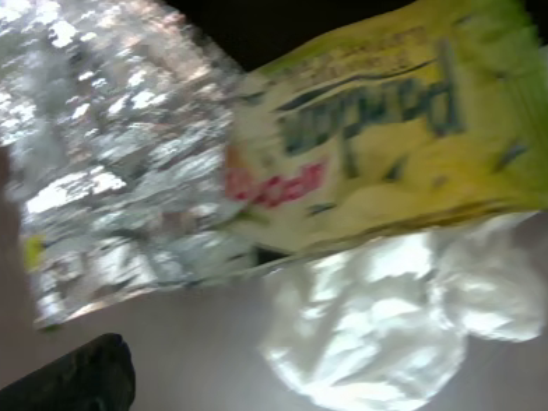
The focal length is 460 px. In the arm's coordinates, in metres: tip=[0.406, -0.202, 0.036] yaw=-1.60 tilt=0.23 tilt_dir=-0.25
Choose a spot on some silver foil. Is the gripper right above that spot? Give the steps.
Silver foil: pixel (95, 83)
Spot straight below the gripper: (333, 324)
Error right in the image ≈ -0.054 m
Error up in the image ≈ 0.056 m
Image right, in the arm's axes = (cos(yaw), sin(yaw)) = (cos(-1.60), sin(-1.60)) = (-0.029, -1.000)
Image up, in the arm's axes = (-sin(yaw), cos(yaw)) = (1.000, -0.029)
Move = error right × image right + error up × image up = -0.054 × (-0.029, -1.000) + 0.056 × (1.000, -0.029) = (0.058, 0.052) m
Target = tip + move = (0.406, -0.202) + (0.058, 0.052) = (0.464, -0.150) m
Distance to move = √(0.058² + 0.052²) = 0.078 m
Lined up (within 0.02 m)? 0.078 ≥ 0.02, so no
